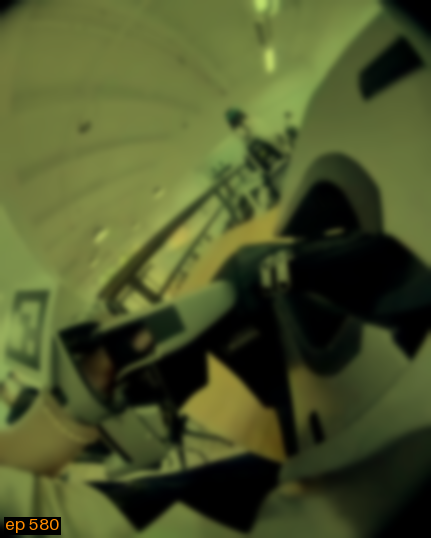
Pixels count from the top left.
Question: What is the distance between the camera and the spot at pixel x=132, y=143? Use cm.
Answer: 281.4 cm or so.

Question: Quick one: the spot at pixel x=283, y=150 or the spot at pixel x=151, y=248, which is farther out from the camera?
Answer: The spot at pixel x=283, y=150, it's more distant.

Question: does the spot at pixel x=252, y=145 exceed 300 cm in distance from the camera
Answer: no

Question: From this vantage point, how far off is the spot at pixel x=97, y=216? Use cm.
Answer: Close to 379.4 cm.

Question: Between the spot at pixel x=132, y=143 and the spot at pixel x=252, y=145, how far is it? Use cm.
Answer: roughly 384.8 cm

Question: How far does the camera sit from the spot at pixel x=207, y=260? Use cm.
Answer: About 70.7 cm.

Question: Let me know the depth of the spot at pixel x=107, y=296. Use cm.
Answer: Around 50.8 cm.

